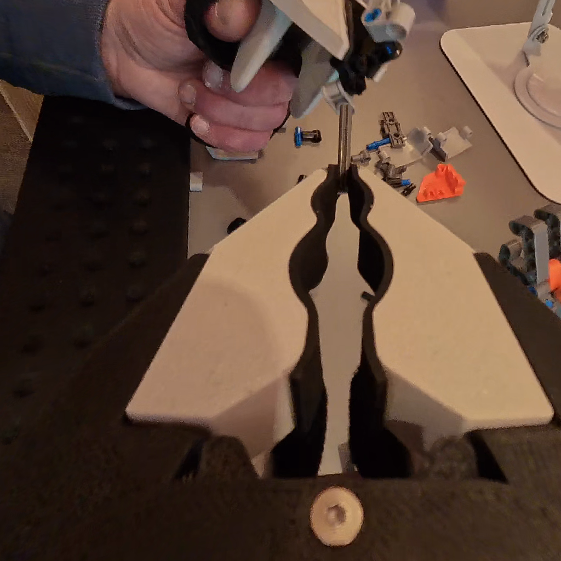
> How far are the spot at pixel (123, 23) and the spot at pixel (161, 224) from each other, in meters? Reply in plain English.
A string stretched from the spot at pixel (123, 23) to the spot at pixel (161, 224) would measure 0.118 m.
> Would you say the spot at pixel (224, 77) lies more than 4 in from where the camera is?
Yes.
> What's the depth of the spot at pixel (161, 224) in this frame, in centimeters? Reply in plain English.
In camera coordinates, the spot at pixel (161, 224) has a depth of 28.7 cm.
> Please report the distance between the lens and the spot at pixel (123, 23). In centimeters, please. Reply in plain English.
The camera is separated from the spot at pixel (123, 23) by 24.0 cm.
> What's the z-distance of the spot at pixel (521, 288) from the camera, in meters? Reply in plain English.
Relative to the camera, the spot at pixel (521, 288) sits at a depth of 0.082 m.
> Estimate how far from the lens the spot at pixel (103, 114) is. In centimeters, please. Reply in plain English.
Looking through the camera, the spot at pixel (103, 114) is about 31.7 cm away.
